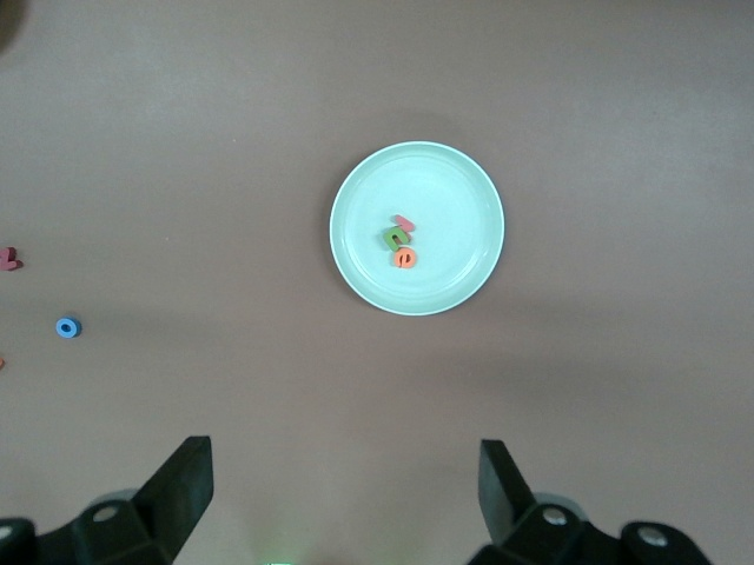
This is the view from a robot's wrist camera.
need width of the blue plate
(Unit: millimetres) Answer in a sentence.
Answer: The real width of the blue plate is roughly 196 mm.
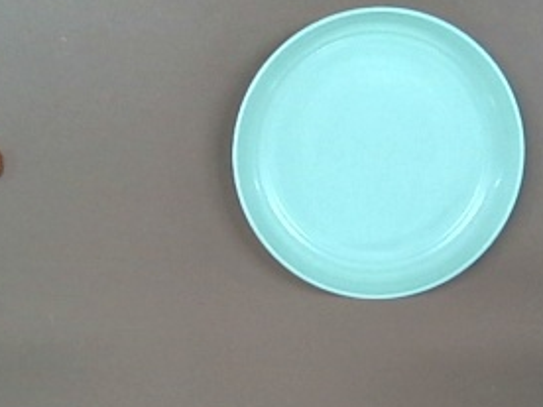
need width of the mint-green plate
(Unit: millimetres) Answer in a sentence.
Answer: The real width of the mint-green plate is roughly 198 mm.
